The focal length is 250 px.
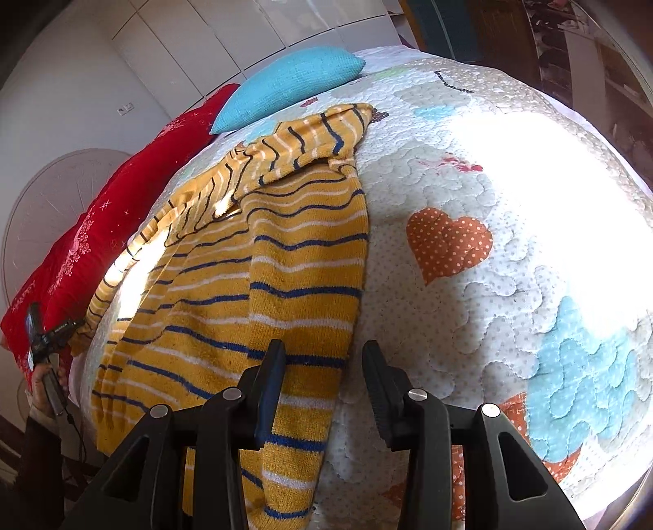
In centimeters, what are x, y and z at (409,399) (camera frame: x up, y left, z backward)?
(-3.9, -2.9, -7.3)

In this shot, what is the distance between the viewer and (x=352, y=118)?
0.258m

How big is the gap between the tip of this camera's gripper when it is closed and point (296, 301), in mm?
38

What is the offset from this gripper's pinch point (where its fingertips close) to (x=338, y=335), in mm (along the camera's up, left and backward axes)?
(7, -7, -6)

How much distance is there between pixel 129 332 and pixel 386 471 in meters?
0.315

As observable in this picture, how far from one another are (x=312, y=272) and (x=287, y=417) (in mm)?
90

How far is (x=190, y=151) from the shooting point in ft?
2.321

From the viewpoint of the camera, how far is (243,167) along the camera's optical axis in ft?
1.016

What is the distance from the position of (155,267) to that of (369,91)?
458 mm

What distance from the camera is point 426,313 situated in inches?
4.97

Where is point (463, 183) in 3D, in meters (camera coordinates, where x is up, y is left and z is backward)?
(0.075, -0.109, -0.161)

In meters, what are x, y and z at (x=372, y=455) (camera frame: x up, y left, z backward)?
(-0.086, -0.025, -0.101)

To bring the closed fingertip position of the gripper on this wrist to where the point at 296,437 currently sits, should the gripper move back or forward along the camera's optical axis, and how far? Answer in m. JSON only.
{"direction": "back", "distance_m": 0.020}

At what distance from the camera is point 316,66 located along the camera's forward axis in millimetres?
421

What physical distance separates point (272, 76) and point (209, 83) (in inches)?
70.74

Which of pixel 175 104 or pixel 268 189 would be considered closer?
pixel 268 189

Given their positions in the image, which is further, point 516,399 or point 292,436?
point 292,436

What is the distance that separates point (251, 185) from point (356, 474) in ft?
0.877

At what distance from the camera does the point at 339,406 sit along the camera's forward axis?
12.2 centimetres

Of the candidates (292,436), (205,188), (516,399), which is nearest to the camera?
(516,399)

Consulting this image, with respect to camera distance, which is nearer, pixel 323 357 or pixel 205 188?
pixel 323 357

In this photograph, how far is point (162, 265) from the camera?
0.309 meters

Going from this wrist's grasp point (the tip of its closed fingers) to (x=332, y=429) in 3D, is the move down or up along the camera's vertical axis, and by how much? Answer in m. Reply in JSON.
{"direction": "down", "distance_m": 0.042}

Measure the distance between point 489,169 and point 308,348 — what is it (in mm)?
193

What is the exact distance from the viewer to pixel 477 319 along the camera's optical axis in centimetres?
11.1

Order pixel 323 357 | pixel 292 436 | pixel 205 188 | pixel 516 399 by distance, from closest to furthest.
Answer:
1. pixel 516 399
2. pixel 292 436
3. pixel 323 357
4. pixel 205 188

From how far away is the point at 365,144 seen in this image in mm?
253
